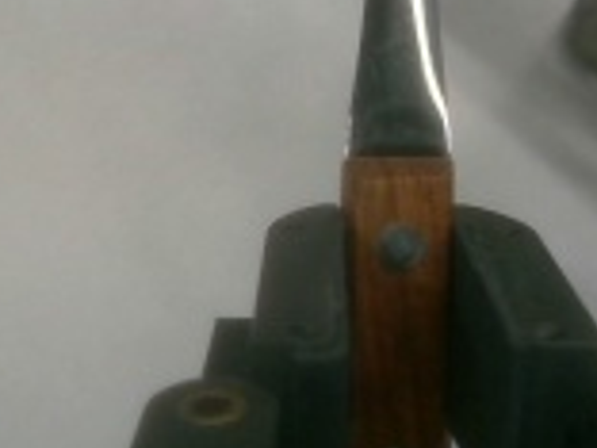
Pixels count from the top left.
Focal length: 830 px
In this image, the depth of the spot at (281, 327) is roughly 7.8 centimetres.
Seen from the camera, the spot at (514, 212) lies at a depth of 19.6 centimetres.
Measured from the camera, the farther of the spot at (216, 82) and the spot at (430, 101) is the spot at (216, 82).
